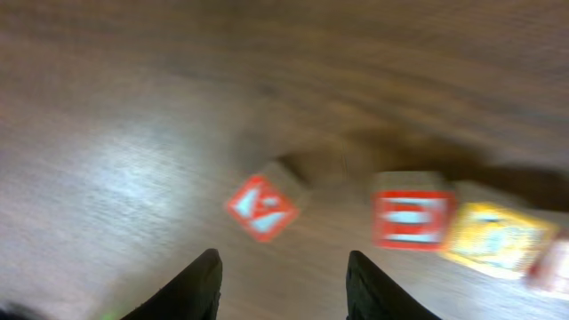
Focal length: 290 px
Q1. Tell me how far into the scene the point at (365, 296) sits, measured from the camera. Use centimetres.
A1. 7.4 cm

Q2. Is the point at (264, 262) further away from the camera than the point at (400, 148)? (yes/no)
A2. yes

Q3. So how far away from us is the point at (229, 102) in this picture, in centimetres?
A3. 18.0 cm

Q4. I want the depth gap: how far behind the point at (340, 63) is the point at (61, 83), in centimetres?
A4. 6.0 cm

Q5. What's the as-the-crow-flies distance from the point at (340, 63) to the point at (568, 115), in centimetres?
A5. 10.9 cm

Q6. The point at (400, 148) to the point at (229, 102), how far, in centimetres?
A6. 10.4 cm

Q7. If I'm looking through this camera, how far away is the point at (568, 115), in centimetres?
A7. 13.3 cm

Q8. Could you tell me how far apart the point at (264, 262) and the point at (61, 83) really are, in centimetres?
A8. 20.2 cm

